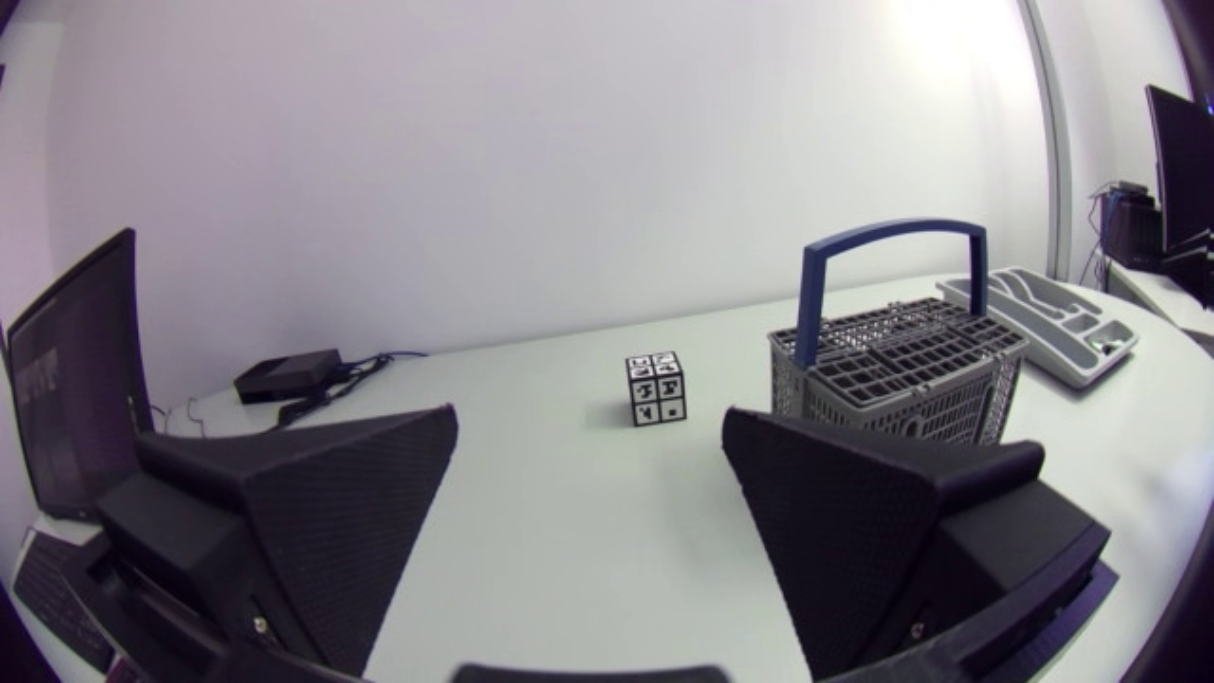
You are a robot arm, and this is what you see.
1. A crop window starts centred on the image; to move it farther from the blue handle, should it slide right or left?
left
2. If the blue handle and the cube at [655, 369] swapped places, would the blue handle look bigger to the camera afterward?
no
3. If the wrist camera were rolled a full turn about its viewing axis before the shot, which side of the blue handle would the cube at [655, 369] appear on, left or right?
left
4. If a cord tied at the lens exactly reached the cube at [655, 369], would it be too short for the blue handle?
no
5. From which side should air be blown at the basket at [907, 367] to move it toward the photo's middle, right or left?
right
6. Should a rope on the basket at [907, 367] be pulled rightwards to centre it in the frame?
no
